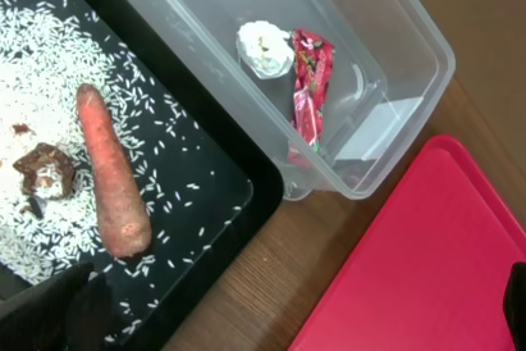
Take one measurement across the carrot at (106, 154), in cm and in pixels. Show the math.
True size: about 12.7 cm
Edges: (89, 85), (131, 255)
Size in pixels = sqrt((131 - 89)^2 + (255 - 85)^2) = 175 px
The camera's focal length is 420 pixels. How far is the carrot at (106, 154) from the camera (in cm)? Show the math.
Depth = focal length * true size / size in pixels = 420 * 12.7 / 175 = 30.5 cm
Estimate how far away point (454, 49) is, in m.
0.509
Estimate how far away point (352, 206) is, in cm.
42.9
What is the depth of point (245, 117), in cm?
31.6
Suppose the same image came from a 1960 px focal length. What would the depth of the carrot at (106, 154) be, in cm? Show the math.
Depth = focal length * true size / size in pixels = 1960 * 12.7 / 175 = 142.2 cm
